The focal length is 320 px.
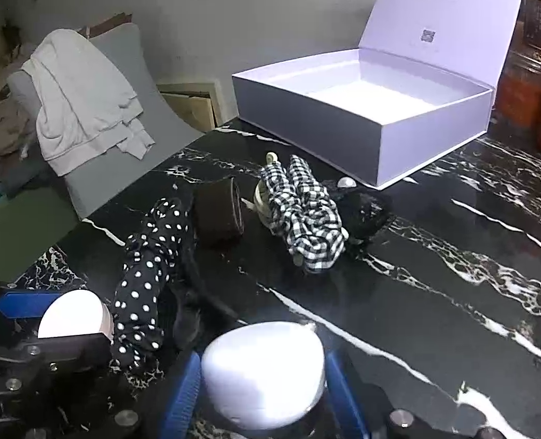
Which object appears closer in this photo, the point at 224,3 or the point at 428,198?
the point at 428,198

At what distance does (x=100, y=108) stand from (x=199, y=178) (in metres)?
0.70

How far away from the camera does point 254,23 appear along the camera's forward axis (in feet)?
2.33

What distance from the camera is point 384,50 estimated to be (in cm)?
40.4

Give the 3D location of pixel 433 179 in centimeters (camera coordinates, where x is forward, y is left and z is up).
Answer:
(25.5, -14.3, 4.0)

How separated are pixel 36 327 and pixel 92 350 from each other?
9.3 cm

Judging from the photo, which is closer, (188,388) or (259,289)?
(188,388)

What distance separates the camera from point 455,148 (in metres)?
0.29

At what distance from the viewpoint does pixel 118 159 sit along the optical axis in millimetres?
827

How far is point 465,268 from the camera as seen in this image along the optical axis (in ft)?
0.59

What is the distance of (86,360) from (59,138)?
776mm

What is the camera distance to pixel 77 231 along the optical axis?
267mm

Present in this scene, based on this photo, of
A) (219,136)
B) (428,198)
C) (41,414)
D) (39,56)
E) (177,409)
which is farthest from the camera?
(39,56)

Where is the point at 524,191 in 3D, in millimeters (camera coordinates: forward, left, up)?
(235, -242, 39)

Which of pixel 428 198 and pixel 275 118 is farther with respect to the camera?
pixel 275 118

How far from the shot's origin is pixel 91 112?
0.76 meters

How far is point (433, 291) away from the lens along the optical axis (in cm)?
17.0

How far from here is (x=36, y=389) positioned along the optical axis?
0.306 ft

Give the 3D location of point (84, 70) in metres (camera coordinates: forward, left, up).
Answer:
(0.733, 0.518, 0.452)

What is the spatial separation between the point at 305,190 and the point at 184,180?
0.510 ft

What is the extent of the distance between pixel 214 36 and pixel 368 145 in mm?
784

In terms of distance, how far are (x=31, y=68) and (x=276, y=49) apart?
657 mm

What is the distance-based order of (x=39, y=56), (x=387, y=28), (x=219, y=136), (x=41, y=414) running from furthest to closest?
(x=39, y=56) → (x=387, y=28) → (x=219, y=136) → (x=41, y=414)
